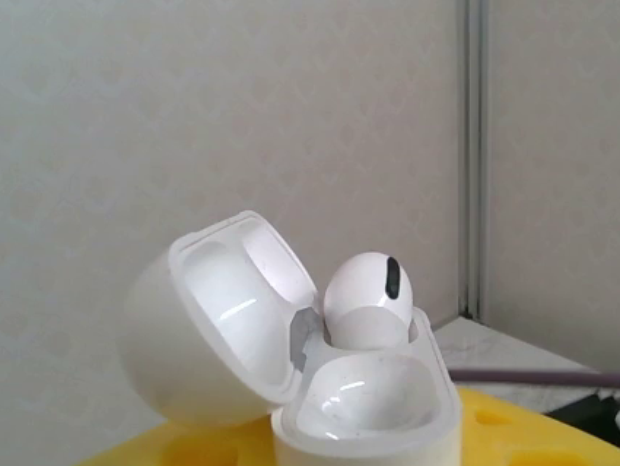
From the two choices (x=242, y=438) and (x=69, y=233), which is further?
(x=69, y=233)

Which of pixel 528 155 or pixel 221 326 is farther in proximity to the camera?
pixel 528 155

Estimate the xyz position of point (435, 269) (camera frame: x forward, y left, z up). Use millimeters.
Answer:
(941, -210, -61)

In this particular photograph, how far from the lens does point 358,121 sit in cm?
75.5

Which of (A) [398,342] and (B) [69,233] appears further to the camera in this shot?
(B) [69,233]

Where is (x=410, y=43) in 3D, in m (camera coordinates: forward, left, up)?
(0.784, -0.140, 0.262)

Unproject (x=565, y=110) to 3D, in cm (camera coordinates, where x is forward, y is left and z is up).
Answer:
(77.8, -36.1, 17.3)

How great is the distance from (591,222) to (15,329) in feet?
2.38

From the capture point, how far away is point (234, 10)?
609 mm

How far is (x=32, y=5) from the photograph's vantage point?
49.7cm

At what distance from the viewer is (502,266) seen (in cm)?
94.4

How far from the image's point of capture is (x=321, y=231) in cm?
75.8

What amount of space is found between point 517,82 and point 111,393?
68.2cm

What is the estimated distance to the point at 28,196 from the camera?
0.53 m

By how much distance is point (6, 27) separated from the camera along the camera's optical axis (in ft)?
1.61

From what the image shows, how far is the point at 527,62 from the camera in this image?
80.5 cm

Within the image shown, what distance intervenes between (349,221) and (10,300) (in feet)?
1.36

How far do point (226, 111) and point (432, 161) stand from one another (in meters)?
0.37

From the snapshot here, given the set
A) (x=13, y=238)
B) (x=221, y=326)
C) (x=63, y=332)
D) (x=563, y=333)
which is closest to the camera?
(x=221, y=326)

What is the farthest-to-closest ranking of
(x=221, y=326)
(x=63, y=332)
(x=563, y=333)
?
(x=563, y=333), (x=63, y=332), (x=221, y=326)

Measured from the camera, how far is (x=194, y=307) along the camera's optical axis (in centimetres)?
6.7

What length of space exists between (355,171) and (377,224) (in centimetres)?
9.5

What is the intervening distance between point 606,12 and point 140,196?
1.992 feet
